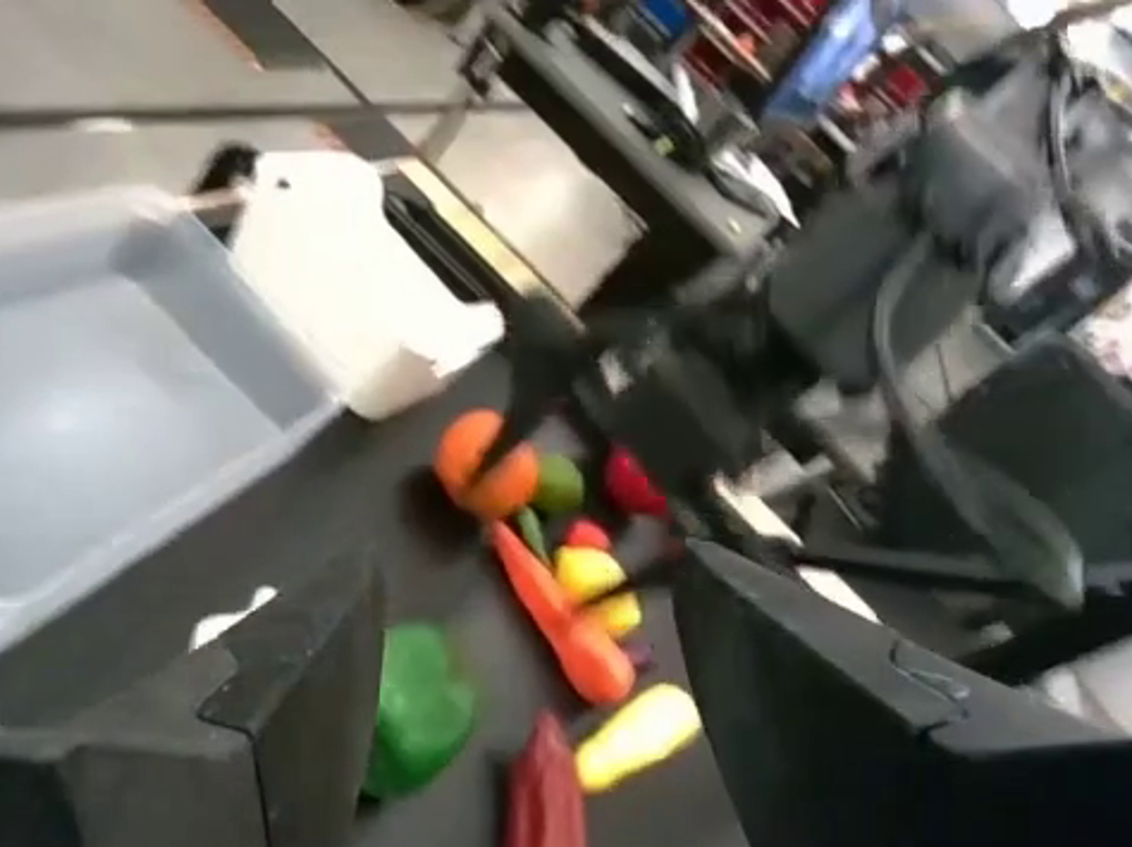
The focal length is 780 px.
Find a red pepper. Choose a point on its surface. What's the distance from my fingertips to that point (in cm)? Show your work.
Where the fingertips would meet: pixel (534, 572), depth ≈ 11.0 cm
Red pepper: pixel (533, 824), depth ≈ 40.9 cm
Ahead = object depth - fingertip depth = 40.9 - 11.0 = 29.9 cm
Right of the fingertips ≈ 2.8 cm
Down from the fingertips ≈ 18.7 cm
Straight-line distance = √(ahead² + right² + down²) = √(29.9² + 2.8² + 18.7²) = 35.4 cm
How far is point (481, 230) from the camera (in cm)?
88.1
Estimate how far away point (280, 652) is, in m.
0.072
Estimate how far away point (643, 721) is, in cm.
49.8
